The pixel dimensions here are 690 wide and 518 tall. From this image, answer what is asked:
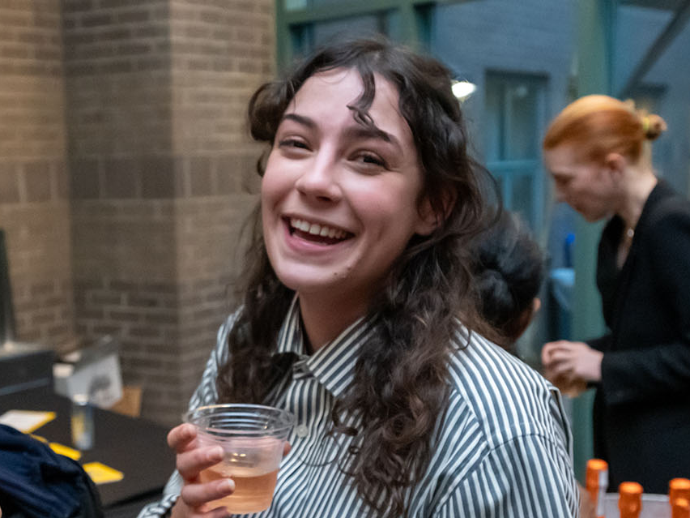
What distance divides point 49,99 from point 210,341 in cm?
209

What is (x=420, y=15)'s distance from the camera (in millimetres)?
7660

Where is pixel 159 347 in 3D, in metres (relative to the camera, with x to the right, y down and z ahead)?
(-1.30, 0.61, 7.80)

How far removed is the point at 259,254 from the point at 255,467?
1.67 ft

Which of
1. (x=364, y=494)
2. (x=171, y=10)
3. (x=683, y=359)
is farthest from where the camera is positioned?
(x=171, y=10)

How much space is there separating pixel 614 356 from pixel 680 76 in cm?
325

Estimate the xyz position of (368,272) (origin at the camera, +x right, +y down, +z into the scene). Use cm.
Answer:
(3, 2, 172)

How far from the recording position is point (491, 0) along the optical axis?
24.0ft

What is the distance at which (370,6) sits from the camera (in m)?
7.83

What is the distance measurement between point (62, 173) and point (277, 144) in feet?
21.8

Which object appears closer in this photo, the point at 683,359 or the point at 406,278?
the point at 406,278

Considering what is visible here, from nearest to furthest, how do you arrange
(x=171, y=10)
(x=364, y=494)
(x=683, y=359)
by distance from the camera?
(x=364, y=494) → (x=683, y=359) → (x=171, y=10)

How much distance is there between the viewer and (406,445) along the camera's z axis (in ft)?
5.02

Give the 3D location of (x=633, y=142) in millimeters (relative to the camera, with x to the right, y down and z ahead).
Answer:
(889, -358, 3798)

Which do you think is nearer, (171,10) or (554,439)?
(554,439)

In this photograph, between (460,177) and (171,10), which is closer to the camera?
(460,177)

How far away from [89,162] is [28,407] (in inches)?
131

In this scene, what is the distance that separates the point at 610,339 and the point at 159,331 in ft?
14.7

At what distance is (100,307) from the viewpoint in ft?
26.4

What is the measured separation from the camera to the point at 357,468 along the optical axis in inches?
61.9

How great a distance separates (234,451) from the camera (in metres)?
1.59

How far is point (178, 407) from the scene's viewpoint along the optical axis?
789cm

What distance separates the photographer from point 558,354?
12.4 ft
